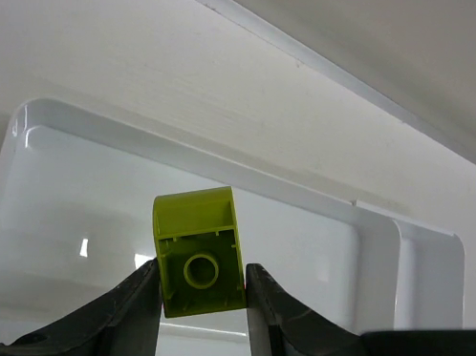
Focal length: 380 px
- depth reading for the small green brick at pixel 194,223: 14.0 cm.
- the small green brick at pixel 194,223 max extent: 4.6 cm.
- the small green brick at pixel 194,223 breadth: 3.1 cm.
